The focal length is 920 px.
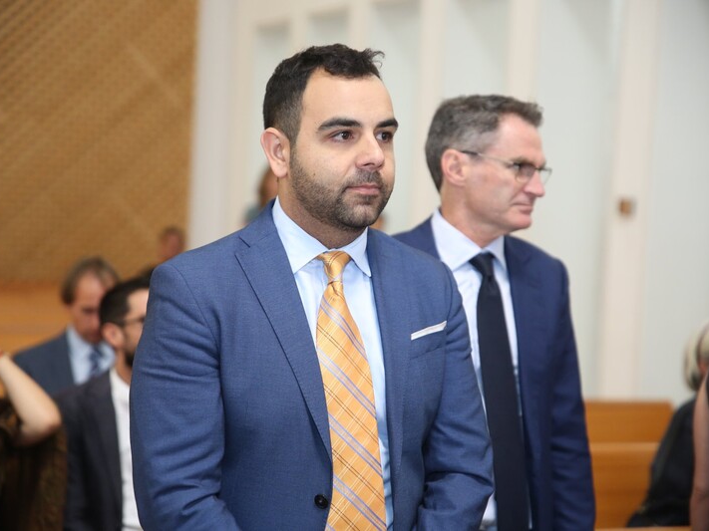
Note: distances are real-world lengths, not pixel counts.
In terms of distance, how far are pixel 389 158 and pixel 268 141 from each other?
0.76ft

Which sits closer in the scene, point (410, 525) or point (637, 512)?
point (410, 525)

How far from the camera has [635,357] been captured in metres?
4.36

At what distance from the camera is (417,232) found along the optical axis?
2455 millimetres

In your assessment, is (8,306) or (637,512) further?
(8,306)

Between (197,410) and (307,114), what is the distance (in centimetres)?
56

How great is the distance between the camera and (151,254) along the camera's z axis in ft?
31.0

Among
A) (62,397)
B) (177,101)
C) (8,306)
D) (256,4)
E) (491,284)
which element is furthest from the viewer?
(177,101)

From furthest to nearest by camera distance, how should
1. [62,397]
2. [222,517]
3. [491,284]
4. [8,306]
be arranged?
[8,306] > [62,397] > [491,284] > [222,517]

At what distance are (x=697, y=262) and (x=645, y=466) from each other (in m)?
1.42

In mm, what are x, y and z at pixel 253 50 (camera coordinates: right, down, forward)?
(-711, -1520, 6461)

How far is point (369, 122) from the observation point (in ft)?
5.42

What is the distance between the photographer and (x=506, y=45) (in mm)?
4726

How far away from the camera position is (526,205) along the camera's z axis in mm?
2426

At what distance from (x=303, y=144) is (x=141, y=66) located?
7.97m

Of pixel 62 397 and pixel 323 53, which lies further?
pixel 62 397

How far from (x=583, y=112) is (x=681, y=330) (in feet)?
3.86

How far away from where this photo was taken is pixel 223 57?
6.62 metres

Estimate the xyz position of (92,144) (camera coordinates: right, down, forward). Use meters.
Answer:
(-2.61, -1.20, 9.10)

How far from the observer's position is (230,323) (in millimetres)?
1579

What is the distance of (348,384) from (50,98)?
313 inches

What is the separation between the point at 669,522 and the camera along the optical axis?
2852mm

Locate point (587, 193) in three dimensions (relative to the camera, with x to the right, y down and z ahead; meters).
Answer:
(1.17, -0.36, 4.61)
